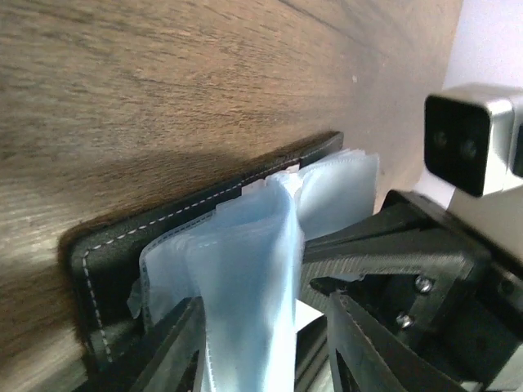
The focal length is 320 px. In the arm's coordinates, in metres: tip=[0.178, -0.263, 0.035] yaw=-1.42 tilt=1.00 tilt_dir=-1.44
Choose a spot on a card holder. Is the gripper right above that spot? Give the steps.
Card holder: pixel (102, 256)
Going straight down, the gripper lands at: (253, 308)
Offset right in the image: about -0.029 m
Offset up in the image: about 0.029 m
Image right, in the arm's axes = (cos(yaw), sin(yaw)) = (cos(-1.42), sin(-1.42)) = (0.150, -0.989)
Image up, in the arm's axes = (-sin(yaw), cos(yaw)) = (0.989, 0.150)
Move = offset right * image right + offset up * image up = -0.029 * (0.150, -0.989) + 0.029 * (0.989, 0.150) = (0.024, 0.033) m
Target = tip + move = (0.178, -0.263) + (0.024, 0.033) = (0.202, -0.230) m
Distance to move = sqrt(0.024^2 + 0.033^2) = 0.041 m
Lined up (within 0.02 m)? 0.041 >= 0.02, so no
